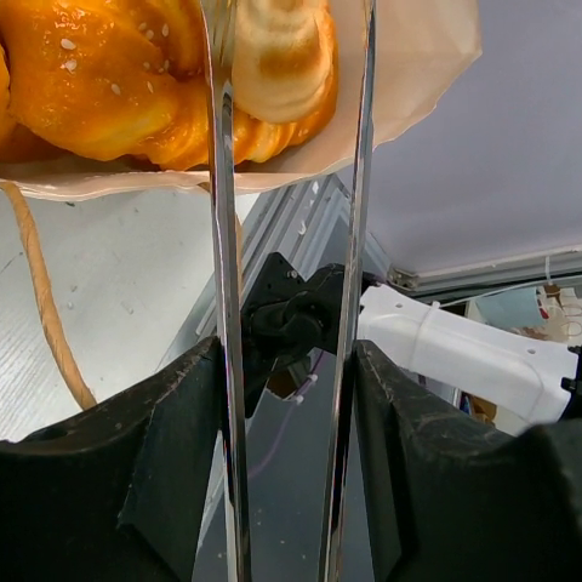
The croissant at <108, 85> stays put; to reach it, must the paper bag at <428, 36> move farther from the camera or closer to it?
Closer.

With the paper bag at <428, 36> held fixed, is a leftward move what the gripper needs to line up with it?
Nope.

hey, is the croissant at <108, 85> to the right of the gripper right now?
Nope.

